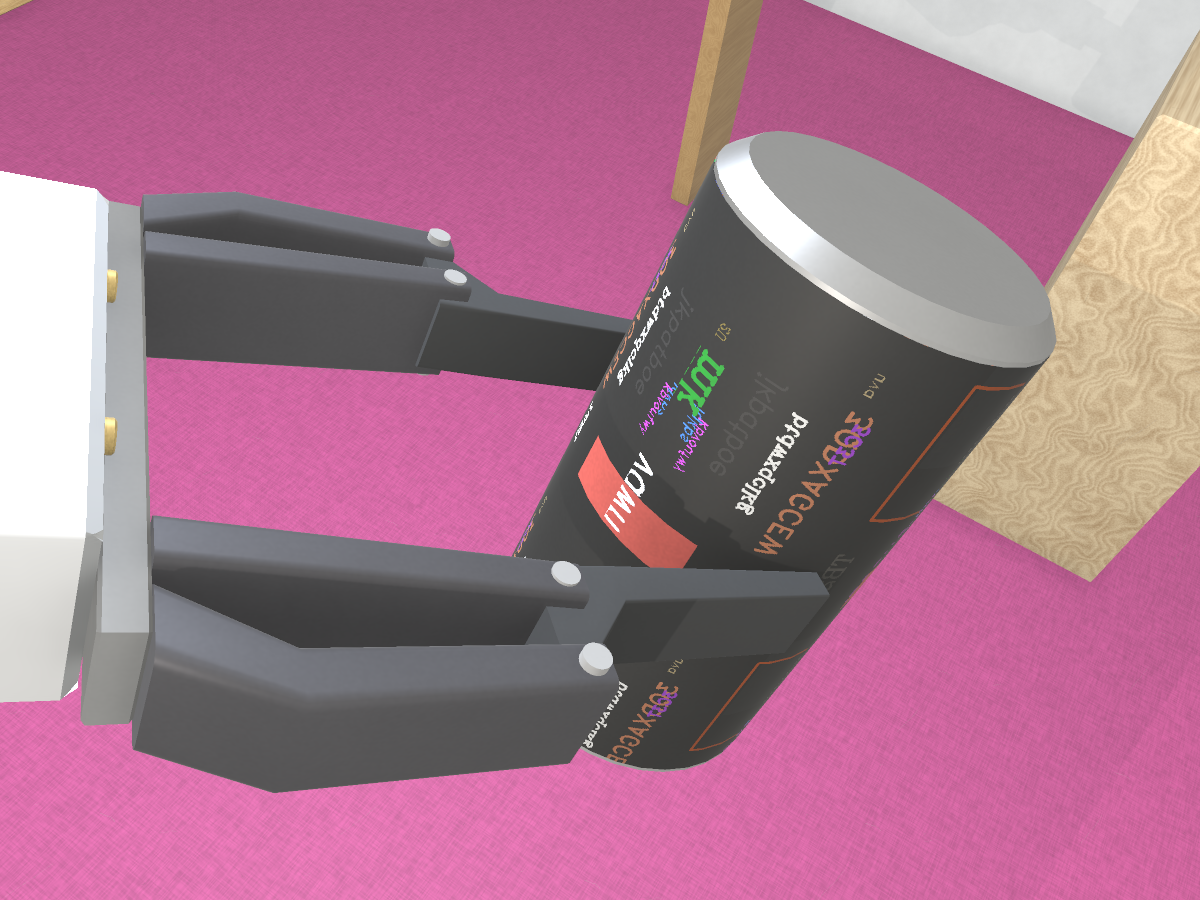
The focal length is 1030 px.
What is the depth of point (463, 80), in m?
2.115
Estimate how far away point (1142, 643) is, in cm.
145.1
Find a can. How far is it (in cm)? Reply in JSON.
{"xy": [785, 407], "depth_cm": 16.3}
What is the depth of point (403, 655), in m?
0.130
